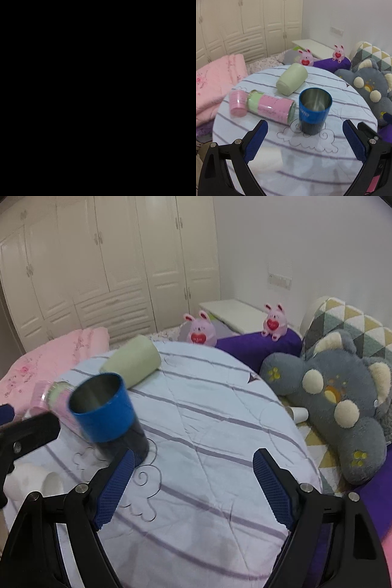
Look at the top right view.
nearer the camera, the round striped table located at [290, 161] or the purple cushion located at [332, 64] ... round striped table
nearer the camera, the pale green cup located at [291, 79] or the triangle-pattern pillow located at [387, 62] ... pale green cup
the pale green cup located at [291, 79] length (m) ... 0.127
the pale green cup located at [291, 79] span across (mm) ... 74
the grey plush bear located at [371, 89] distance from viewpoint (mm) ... 645
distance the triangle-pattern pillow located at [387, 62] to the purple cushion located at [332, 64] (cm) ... 52.7
